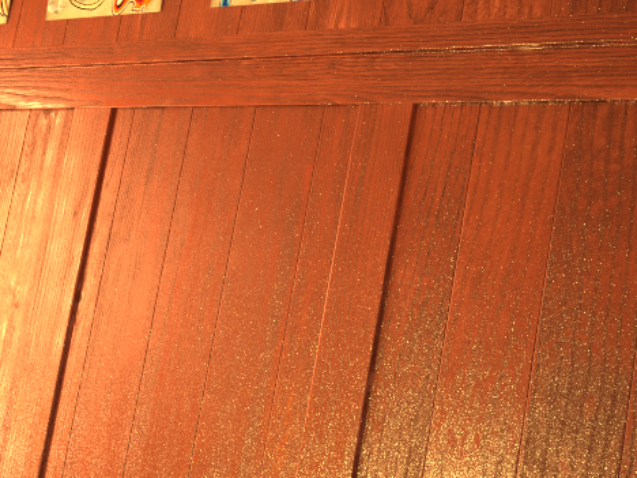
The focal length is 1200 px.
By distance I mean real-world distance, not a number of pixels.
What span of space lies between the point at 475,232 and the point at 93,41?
113 cm

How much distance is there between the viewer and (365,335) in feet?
7.14

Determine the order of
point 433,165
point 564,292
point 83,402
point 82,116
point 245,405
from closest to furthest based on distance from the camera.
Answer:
point 564,292
point 433,165
point 245,405
point 83,402
point 82,116

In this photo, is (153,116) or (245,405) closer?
(245,405)

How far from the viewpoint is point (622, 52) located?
78.1 inches

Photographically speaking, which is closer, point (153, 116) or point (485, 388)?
point (485, 388)

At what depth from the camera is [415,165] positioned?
2200mm

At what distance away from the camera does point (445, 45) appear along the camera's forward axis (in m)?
2.18

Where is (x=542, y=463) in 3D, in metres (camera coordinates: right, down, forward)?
(0.36, 0.36, 1.93)

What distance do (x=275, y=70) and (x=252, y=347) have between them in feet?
1.85

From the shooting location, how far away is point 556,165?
203 cm

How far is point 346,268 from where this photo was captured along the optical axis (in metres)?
2.23

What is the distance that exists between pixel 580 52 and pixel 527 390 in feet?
1.90

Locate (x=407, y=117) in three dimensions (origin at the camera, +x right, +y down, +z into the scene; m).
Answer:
(0.17, -0.22, 2.22)

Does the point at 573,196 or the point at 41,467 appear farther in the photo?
the point at 41,467

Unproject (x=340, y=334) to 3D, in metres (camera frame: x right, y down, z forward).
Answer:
(0.04, 0.18, 2.21)

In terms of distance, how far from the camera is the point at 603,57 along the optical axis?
78.9 inches

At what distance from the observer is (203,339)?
2419 millimetres

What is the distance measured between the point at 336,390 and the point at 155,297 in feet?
1.71

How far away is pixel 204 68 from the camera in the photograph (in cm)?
256

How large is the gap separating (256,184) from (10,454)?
84 cm

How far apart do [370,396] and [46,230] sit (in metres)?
0.99

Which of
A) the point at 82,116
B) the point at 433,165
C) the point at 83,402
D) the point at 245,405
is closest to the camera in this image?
the point at 433,165
